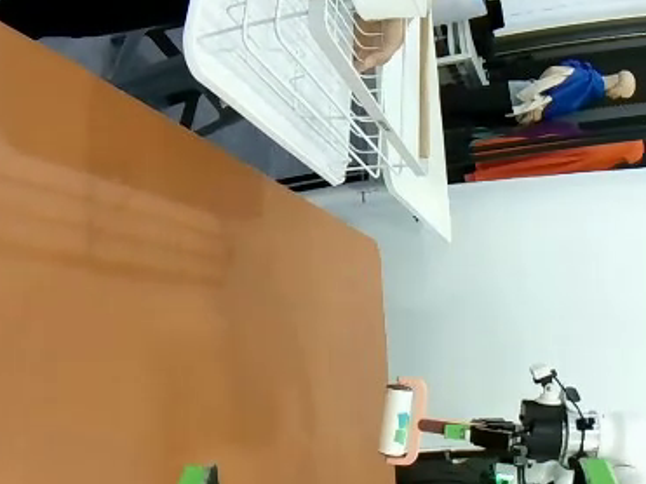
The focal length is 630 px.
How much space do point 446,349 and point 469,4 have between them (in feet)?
4.38

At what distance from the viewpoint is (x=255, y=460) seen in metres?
0.73

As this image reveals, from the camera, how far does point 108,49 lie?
1.80 meters

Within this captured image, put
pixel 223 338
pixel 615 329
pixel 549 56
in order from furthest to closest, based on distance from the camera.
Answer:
pixel 549 56
pixel 615 329
pixel 223 338

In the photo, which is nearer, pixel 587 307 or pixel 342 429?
pixel 342 429

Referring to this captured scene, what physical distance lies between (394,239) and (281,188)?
2.908 feet

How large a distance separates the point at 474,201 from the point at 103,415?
131.2cm

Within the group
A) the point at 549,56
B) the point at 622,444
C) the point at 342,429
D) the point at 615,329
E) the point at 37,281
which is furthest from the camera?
the point at 549,56

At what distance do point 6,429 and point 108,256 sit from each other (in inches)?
7.61

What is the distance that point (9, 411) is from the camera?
425 millimetres

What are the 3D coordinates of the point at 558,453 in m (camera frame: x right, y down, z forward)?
(0.338, 0.305, 0.834)

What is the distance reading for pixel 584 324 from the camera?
4.941 feet

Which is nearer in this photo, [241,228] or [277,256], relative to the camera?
[241,228]

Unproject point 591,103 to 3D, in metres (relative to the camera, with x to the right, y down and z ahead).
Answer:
(1.379, -0.749, 3.045)

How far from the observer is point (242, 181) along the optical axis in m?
0.81

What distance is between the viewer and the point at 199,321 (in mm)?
678

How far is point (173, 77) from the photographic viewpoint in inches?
59.67

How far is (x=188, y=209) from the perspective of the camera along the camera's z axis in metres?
0.69

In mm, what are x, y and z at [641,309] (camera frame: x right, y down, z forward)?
(802, 159, 1446)

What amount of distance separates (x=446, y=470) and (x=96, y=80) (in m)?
1.88

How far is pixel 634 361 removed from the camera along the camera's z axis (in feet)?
4.73

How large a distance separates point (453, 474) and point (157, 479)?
1.71 metres

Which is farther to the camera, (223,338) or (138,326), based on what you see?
(223,338)
